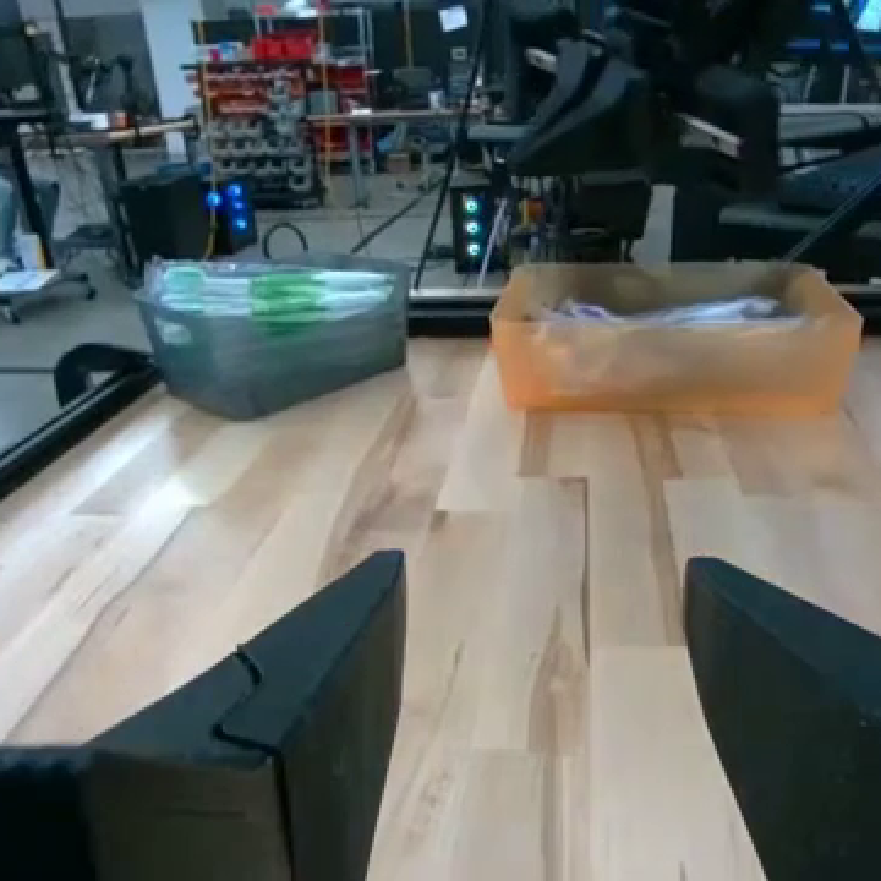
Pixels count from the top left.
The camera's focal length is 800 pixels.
Question: What is the current distance between the fingertips and the orange bin at (679, 368)?
(A) 17.7 centimetres
(B) 31.2 centimetres
Answer: (B) 31.2 centimetres

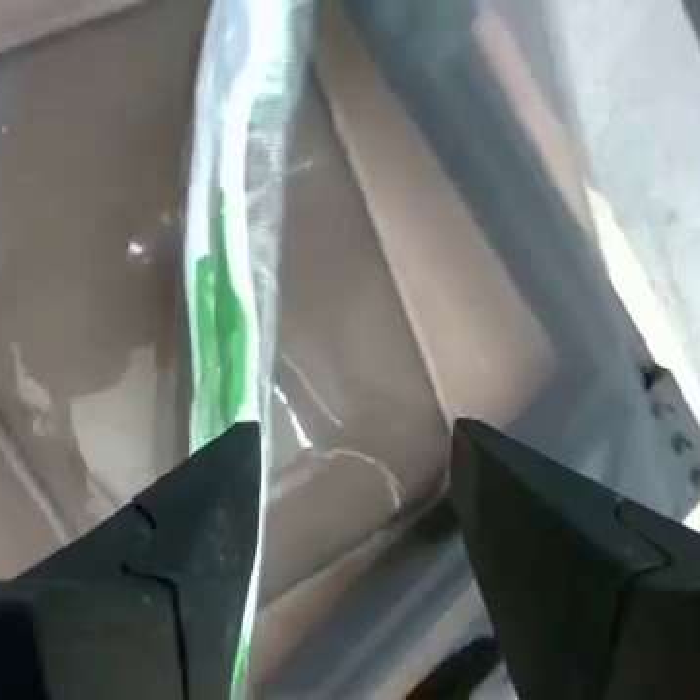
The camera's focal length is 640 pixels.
Question: What is the current distance between the fingertips and the green toothbrush at (226, 232)?
(A) 7.8 centimetres
(B) 5.1 centimetres
Answer: (A) 7.8 centimetres

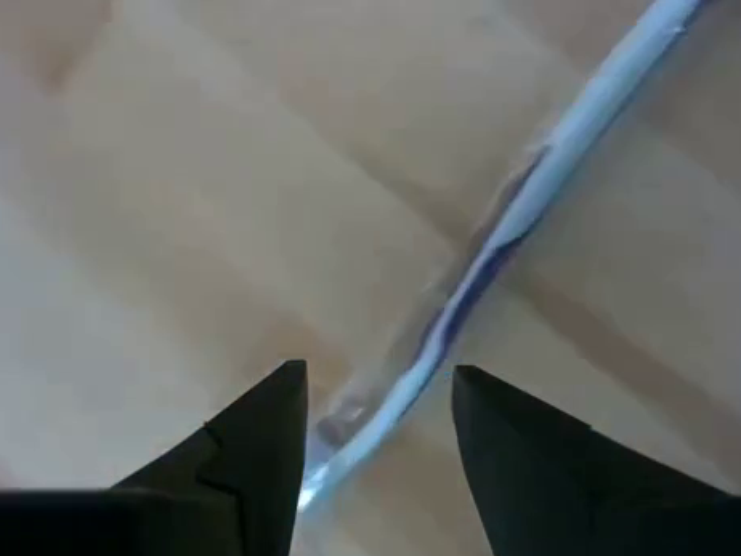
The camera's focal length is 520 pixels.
Question: What is the current distance between the fingertips and the single wrapped toothbrush at (509, 247)?
(A) 2.3 centimetres
(B) 4.6 centimetres
Answer: (B) 4.6 centimetres

